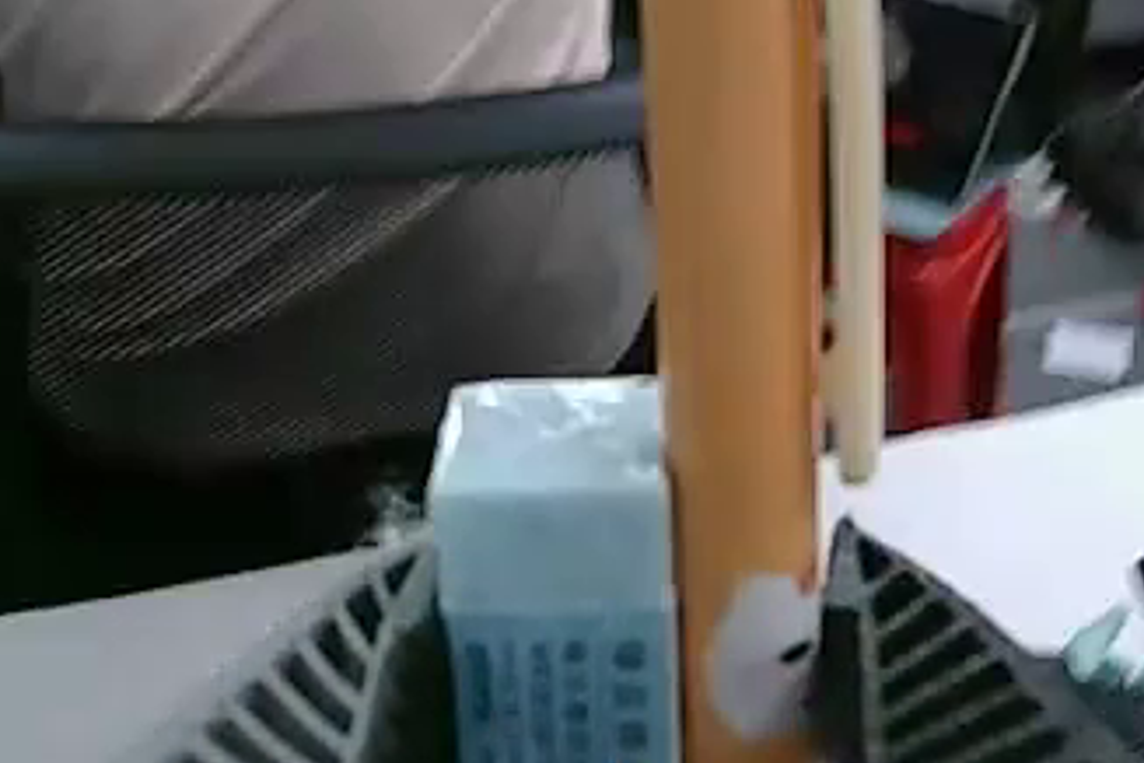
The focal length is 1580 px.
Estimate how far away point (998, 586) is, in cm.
54.6
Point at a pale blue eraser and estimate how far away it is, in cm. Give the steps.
Location: (551, 498)
Edge pixels: (461, 746), (678, 738)
Span in pixels = sqrt((678 - 461)^2 + (746 - 738)^2) = 217 px
Physical span ≈ 1.6 cm
Distance from the camera = focal length * physical span / span in pixels = 1580 * 1.6 / 217 = 11.6 cm
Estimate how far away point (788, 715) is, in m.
0.114
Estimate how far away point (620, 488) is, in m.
0.108
